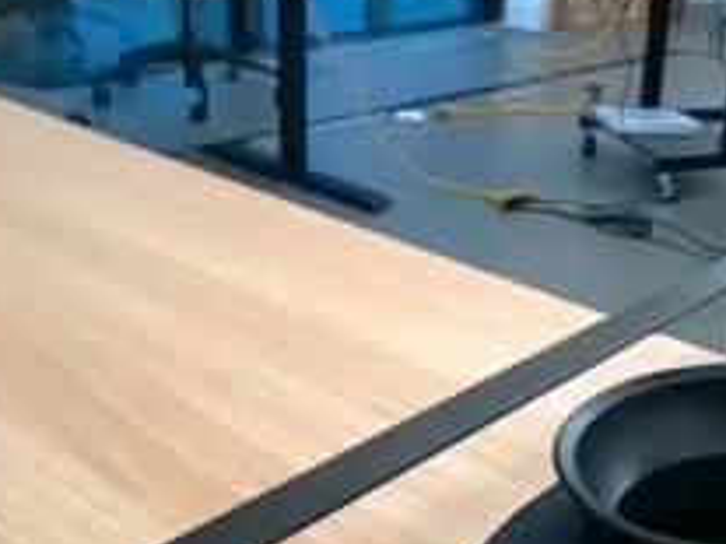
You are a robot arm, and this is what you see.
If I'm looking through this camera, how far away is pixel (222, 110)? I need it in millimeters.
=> approx. 4203 mm
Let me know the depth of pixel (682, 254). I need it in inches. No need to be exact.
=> approx. 123 in
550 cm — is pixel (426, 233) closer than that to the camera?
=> yes
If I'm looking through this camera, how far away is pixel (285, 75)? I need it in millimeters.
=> approx. 3547 mm
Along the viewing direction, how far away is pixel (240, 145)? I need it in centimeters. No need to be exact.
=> approx. 386 cm
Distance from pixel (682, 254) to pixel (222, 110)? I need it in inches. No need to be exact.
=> approx. 71 in
